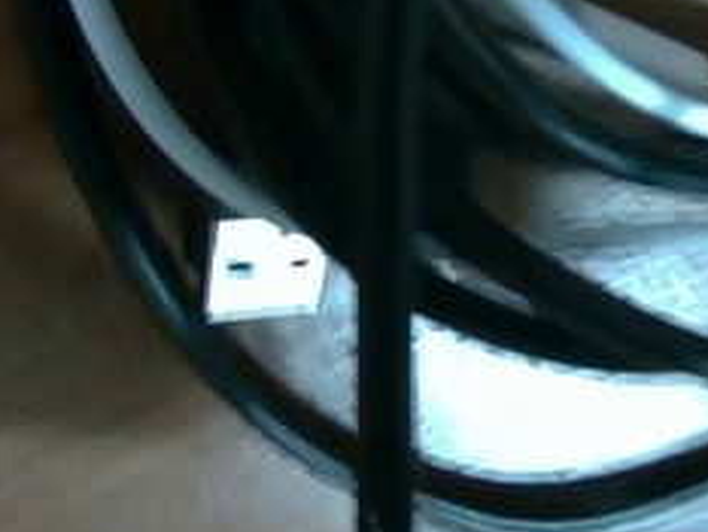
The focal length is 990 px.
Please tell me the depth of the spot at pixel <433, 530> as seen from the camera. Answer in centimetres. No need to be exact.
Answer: About 13 centimetres
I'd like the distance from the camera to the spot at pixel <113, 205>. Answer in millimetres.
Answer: About 103 millimetres
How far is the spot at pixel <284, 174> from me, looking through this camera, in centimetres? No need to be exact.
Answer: About 10 centimetres
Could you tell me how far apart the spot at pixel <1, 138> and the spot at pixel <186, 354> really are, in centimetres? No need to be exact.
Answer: About 3 centimetres
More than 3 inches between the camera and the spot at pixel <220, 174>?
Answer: Yes
